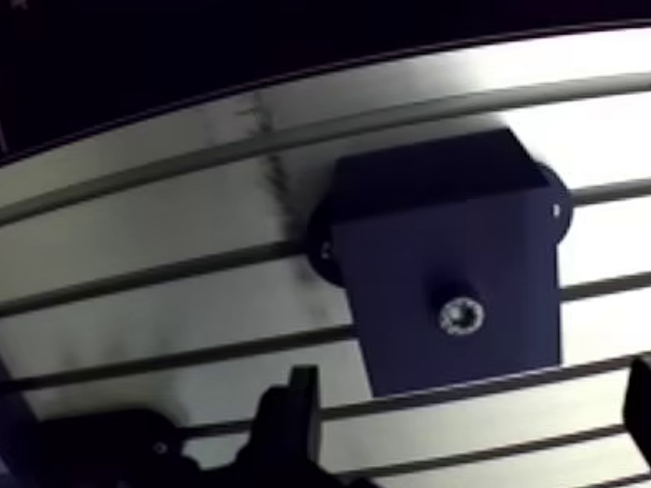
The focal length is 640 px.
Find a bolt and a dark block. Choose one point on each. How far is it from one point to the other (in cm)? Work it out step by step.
Bolt: at (457, 314), depth ≈ 22.1 cm
Dark block: at (445, 236), depth ≈ 20.8 cm
Gap in the image plane ≈ 2.6 cm
Depth gap = 22.1 - 20.8 = 1.3 cm
Distance = √(gap in the image plane² + depth gap²) = √(2.6² + 1.3²) = 2.9 cm
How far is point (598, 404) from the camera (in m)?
0.339
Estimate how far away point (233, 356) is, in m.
0.324
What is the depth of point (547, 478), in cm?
37.0
